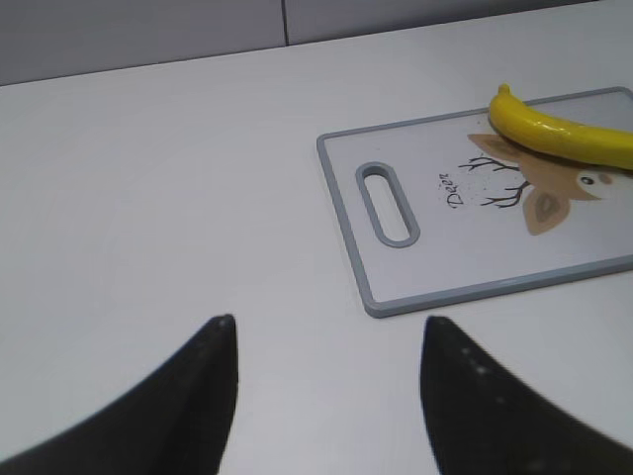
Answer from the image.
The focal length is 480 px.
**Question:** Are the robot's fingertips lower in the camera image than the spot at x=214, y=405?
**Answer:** No.

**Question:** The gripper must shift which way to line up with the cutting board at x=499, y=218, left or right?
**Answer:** right

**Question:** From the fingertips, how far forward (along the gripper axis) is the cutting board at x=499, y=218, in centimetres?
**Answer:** Around 31.3 centimetres to go.

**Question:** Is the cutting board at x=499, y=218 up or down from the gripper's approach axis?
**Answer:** It's down in the gripper's frame.

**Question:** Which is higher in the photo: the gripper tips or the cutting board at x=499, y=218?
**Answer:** The cutting board at x=499, y=218 is higher in the photo.

